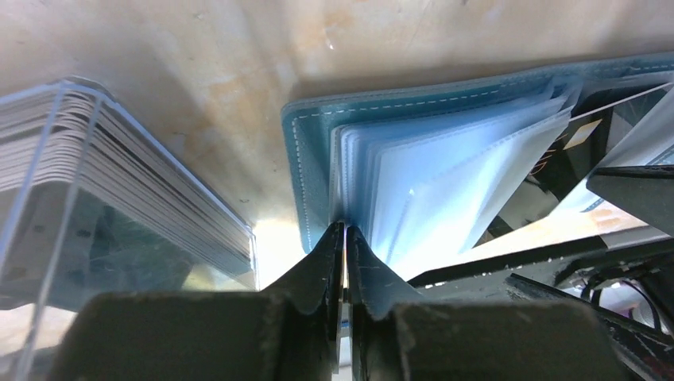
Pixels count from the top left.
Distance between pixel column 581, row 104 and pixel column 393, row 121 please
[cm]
6cm

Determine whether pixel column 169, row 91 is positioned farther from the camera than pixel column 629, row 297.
no

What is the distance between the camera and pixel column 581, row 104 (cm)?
10cm

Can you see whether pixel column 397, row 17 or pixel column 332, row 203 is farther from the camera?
pixel column 332, row 203

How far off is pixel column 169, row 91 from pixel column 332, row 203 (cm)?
6cm

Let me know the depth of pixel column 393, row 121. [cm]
9cm

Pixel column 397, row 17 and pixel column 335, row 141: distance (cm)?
4cm

